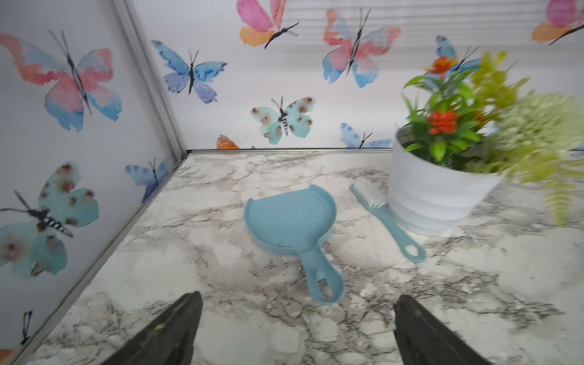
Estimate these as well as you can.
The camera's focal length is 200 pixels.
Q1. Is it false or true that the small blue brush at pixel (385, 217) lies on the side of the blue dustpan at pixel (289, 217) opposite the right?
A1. False

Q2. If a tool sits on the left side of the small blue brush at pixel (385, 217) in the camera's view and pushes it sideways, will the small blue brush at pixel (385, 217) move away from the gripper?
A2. Yes

